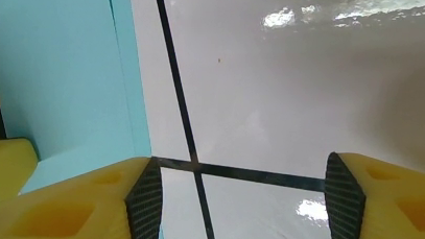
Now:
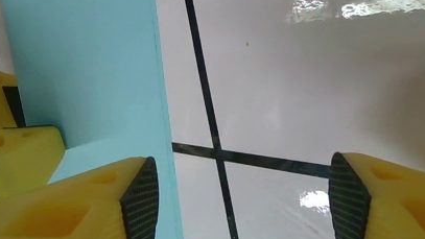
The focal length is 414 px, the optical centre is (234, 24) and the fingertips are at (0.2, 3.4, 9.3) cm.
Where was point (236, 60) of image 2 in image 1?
[210, 73]
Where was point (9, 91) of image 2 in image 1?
out of view
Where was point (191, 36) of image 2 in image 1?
[166, 50]
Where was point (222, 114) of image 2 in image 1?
[199, 125]
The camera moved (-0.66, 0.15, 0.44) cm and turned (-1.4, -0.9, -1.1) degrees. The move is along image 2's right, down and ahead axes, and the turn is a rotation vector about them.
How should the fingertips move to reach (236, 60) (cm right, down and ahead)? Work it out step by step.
Match in image 1: (210, 73)
Lens distortion: small
Without the rotation = (210, 73) rotated by (1.4, 0.9, 1.1) degrees = (216, 62)
Disparity in x = 216 - 236 = -20 px
Pixels from centre = 216 - 234 = -18 px
Depth = (focal length * move right - pixels from centre * move ahead) / disparity = (414 * (-0.66) - (-18) * 0.44) / (-20) = (-273.24 - (-7.92)) / (-20) = -265.32 / (-20) = 13.3 cm
Right of the camera = (x - centre x) * depth / focal length = (236 - 234) * 13.3 / 414 = 0.1 cm
Down from the camera = (y - centre y) * depth / focal length = (60 - 24) * 13.3 / 414 = 1.2 cm
From the fingertips = (right, down, depth) - fingertips = (0.1, 1.2, 13.3) - (0.2, 3.4, 9.3) = (-0.1, -2.2, 4.0) cm
Between the fingers? no
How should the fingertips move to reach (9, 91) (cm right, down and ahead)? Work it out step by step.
Match in image 1: out of view, so can't triangulate
Estimated depth: about 21.4 cm
Right of the camera = (x - centre x) * depth / focal length = (9 - 234) * 21.4 / 414 = -11.6 cm
Down from the camera = (y - centre y) * depth / focal length = (91 - 24) * 21.4 / 414 = 3.5 cm
From the fingertips = (right, down, depth) - fingertips = (-11.6, 3.5, 21.4) - (0.2, 3.4, 9.3) = (-11.8, 0.1, 12.1) cm
Between the fingers? no
